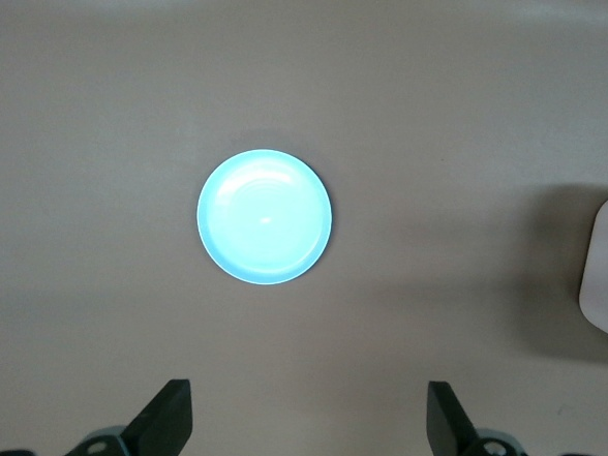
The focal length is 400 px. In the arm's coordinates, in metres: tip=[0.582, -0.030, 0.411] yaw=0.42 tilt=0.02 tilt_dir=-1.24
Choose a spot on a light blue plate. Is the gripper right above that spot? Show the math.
Light blue plate: at (263, 206)
Spot straight below the gripper: (327, 265)
Error right in the picture ~ -0.090 m
Error up in the picture ~ 0.086 m
Picture right, in the arm's axes = (cos(yaw), sin(yaw)) = (cos(0.42), sin(0.42)) = (0.913, 0.408)
Picture up, in the arm's axes = (-sin(yaw), cos(yaw)) = (-0.408, 0.913)
Move = error right * picture right + error up * picture up = -0.090 * (0.913, 0.408) + 0.086 * (-0.408, 0.913) = (-0.117, 0.042) m
Target = tip + move = (0.582, -0.030) + (-0.117, 0.042) = (0.465, 0.012) m
Length of the move = sqrt((-0.117)**2 + 0.042**2) = 0.124 m
Lined up (within 0.02 m)? 0.124 >= 0.02, so no
